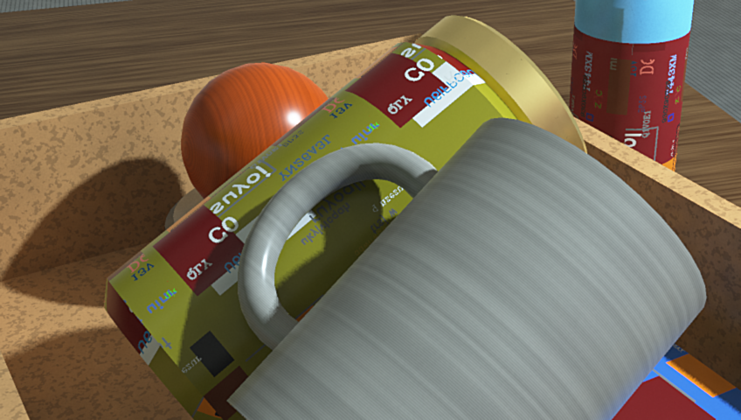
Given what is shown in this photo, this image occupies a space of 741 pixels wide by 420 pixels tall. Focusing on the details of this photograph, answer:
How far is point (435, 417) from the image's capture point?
0.233 m

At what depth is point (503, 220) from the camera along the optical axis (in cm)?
24.7

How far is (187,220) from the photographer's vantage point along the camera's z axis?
0.324m

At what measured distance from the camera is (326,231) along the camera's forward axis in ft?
1.008

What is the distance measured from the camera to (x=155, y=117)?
50.7 cm

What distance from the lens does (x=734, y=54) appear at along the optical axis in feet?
9.759

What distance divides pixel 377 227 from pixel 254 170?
43 millimetres

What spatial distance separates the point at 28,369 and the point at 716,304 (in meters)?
0.266

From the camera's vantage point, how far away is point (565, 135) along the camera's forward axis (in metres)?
0.329

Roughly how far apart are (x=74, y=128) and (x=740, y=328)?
290mm

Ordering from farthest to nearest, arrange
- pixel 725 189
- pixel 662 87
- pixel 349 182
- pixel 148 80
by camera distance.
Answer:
pixel 148 80 → pixel 725 189 → pixel 662 87 → pixel 349 182

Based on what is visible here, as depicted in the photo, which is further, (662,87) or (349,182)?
(662,87)

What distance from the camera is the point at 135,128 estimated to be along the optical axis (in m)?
0.504

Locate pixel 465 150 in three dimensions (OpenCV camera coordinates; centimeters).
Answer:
(2.3, -1.5, 27.1)

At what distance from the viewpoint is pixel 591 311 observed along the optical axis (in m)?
0.242

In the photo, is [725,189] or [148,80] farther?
[148,80]

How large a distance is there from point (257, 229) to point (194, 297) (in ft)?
0.085

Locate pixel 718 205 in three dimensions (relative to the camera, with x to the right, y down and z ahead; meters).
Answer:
(0.124, -0.002, 0.397)

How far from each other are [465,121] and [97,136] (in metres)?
0.234

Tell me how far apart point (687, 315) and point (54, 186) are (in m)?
0.322

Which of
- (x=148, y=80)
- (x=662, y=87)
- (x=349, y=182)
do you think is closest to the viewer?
(x=349, y=182)

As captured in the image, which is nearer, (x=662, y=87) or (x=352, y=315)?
(x=352, y=315)

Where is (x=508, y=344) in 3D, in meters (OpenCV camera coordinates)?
(0.029, 0.029, 0.237)
